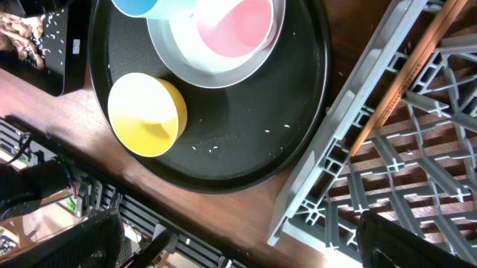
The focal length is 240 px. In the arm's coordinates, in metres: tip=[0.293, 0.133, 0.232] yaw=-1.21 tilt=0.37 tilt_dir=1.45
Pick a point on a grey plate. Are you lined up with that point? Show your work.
Grey plate: pixel (204, 79)
Where the gripper would land: (297, 114)
Offset right in the image ≈ -0.127 m
Offset up in the image ≈ 0.044 m
Image right, in the arm's axes = (cos(yaw), sin(yaw)) = (cos(-1.21), sin(-1.21)) = (0.353, -0.936)
Image up, in the arm's axes = (-sin(yaw), cos(yaw)) = (0.936, 0.353)
Move = offset right × image right + offset up × image up = -0.127 × (0.353, -0.936) + 0.044 × (0.936, 0.353) = (-0.004, 0.134) m
Goal = tip + move = (0.293, 0.133) + (-0.004, 0.134) = (0.289, 0.267) m
Distance to move = √((-0.004)² + 0.134²) = 0.134 m
Lined up (within 0.02 m)? 0.134 ≥ 0.02, so no
